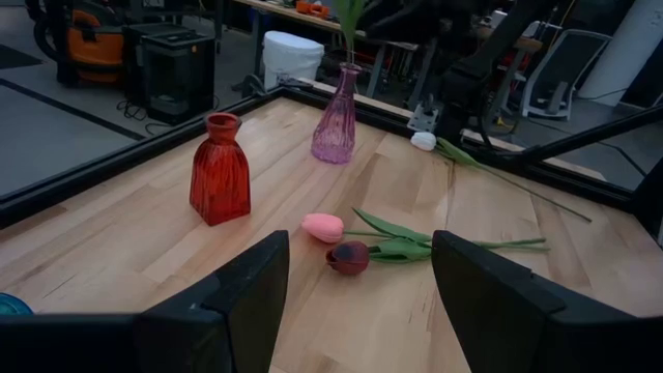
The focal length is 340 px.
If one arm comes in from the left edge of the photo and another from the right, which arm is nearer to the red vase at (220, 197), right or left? Left.
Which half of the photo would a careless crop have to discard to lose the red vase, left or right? Left.
